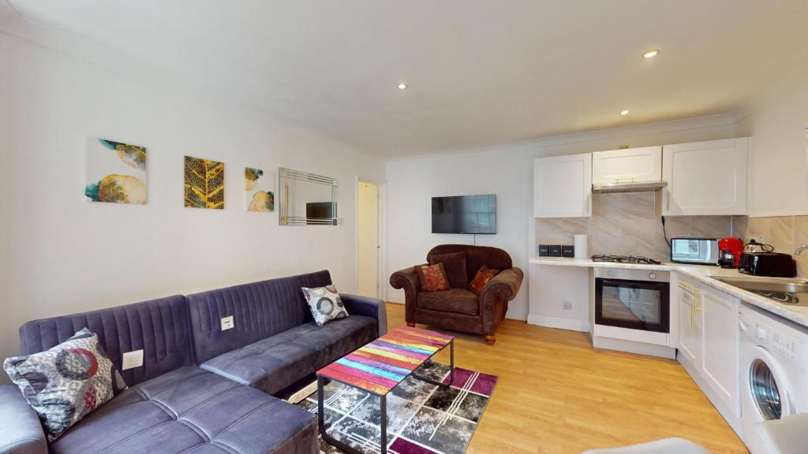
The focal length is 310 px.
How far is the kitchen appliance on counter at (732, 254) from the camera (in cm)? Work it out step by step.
Endpoints: (731, 236), (731, 268)
Physical span ≈ 28.0 cm
Apparent span = 268 − 236 = 32 px
Depth = focal length × physical span ÷ apparent span = 310 × 28.0 ÷ 32 = 271.2 cm
